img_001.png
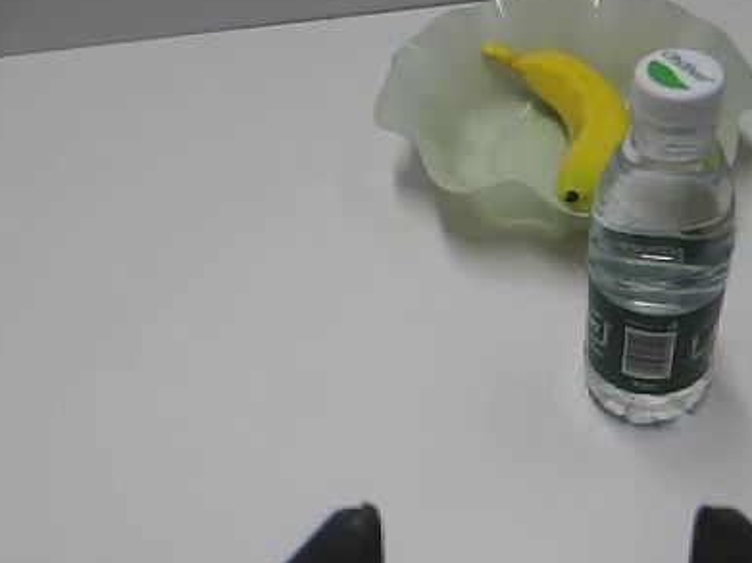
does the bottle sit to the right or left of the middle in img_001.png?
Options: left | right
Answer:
right
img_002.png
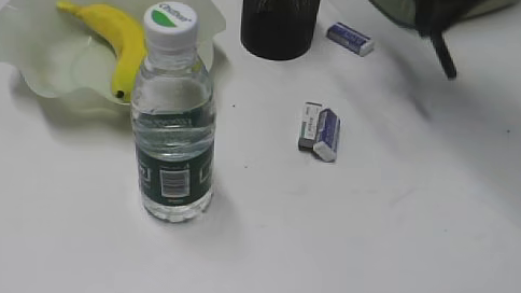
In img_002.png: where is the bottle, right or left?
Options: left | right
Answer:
left
